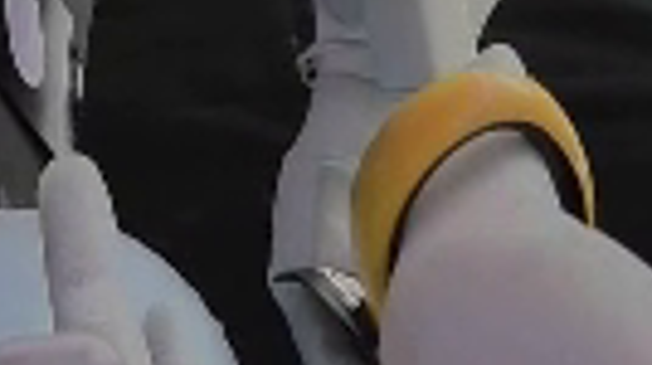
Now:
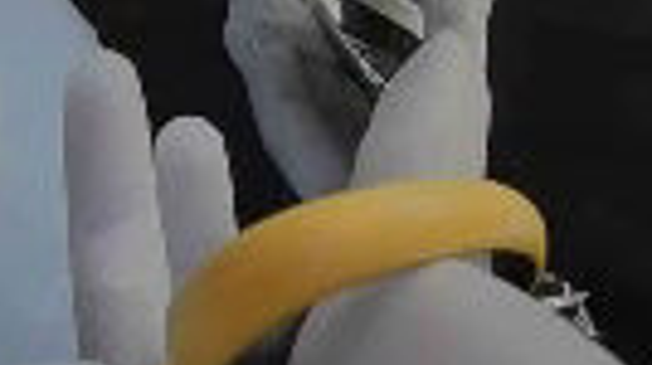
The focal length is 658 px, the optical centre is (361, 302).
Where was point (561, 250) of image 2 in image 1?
out of view
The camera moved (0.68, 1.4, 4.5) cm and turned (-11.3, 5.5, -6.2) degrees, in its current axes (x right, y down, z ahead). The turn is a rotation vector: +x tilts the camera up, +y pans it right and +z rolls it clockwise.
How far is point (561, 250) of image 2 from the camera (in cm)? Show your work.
Match in image 1: out of view, so can't triangulate
Estimated depth ≈ 92.9 cm
